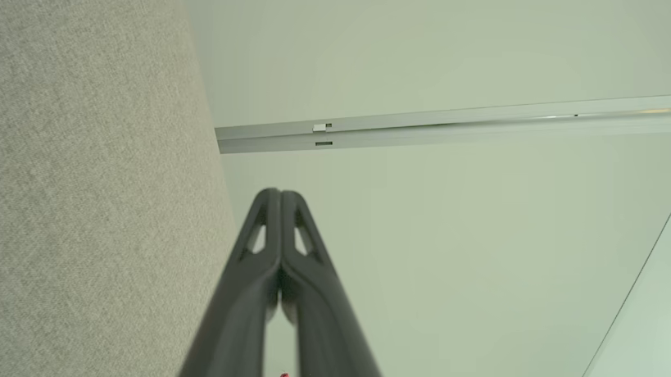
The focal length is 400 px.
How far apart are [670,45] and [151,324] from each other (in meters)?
0.907

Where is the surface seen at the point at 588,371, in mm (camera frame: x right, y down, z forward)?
(728, 531, 1272)

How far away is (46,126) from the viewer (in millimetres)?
159

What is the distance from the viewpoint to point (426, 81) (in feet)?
2.427

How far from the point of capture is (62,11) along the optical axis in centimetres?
17.2

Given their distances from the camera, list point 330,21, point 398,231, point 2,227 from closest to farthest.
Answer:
1. point 2,227
2. point 330,21
3. point 398,231

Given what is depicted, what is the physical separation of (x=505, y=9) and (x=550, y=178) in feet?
1.198

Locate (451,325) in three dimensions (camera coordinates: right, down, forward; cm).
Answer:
(30.3, 36.6, 113.3)

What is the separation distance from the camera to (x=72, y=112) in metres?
0.177

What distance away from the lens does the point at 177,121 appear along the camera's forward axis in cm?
30.9

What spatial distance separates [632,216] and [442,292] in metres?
0.430

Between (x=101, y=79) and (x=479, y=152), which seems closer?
(x=101, y=79)

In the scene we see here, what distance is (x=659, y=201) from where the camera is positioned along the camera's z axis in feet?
3.000

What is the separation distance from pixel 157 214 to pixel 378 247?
749 millimetres

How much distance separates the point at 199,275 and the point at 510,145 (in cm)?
68.3

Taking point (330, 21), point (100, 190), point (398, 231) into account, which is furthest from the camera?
point (398, 231)

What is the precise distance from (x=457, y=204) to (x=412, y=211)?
9.3 centimetres

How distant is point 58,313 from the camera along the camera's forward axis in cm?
16.5

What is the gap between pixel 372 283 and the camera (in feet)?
3.401

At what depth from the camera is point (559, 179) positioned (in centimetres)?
87.7

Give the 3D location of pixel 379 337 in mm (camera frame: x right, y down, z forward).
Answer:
(121, 416, 1158)

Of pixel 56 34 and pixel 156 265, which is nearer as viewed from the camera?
pixel 56 34

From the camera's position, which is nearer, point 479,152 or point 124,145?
point 124,145
